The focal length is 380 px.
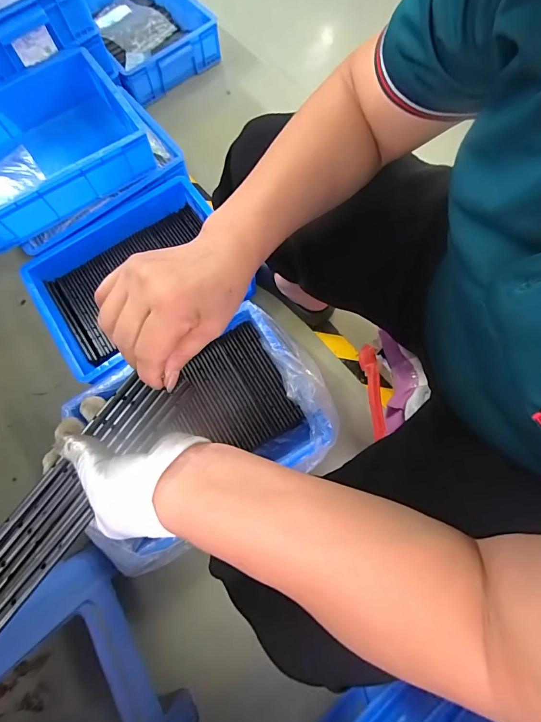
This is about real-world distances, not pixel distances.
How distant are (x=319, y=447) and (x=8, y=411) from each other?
0.657m

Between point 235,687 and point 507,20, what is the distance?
908mm

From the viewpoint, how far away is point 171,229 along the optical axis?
892mm

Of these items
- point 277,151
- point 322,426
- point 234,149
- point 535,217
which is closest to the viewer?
point 535,217

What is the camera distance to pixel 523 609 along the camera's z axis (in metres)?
0.205

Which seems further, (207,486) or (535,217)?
(207,486)

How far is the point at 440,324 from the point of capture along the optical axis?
0.414 meters

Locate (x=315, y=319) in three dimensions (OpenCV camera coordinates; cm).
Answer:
(9.5, -9.5, 80.3)

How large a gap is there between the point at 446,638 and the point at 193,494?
15.8 centimetres

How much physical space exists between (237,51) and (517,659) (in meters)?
1.428

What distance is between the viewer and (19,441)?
800mm

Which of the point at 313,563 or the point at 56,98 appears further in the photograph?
the point at 56,98

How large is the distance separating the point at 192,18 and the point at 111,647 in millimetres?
1543

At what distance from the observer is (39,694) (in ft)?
2.231

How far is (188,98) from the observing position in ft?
3.376

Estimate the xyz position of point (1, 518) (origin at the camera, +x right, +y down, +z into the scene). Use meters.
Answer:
(-0.537, 0.306, 0.767)

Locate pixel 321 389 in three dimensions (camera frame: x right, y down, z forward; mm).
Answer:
(89, 45, 678)

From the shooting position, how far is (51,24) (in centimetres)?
79.2

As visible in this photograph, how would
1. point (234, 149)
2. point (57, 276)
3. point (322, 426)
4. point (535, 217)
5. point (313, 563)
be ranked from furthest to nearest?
point (57, 276) > point (322, 426) > point (234, 149) > point (313, 563) > point (535, 217)

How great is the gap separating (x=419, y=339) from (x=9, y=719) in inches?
35.65

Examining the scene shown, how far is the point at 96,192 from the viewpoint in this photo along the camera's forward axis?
2.638 feet

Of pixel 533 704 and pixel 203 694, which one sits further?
pixel 203 694

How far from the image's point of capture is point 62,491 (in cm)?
29.2
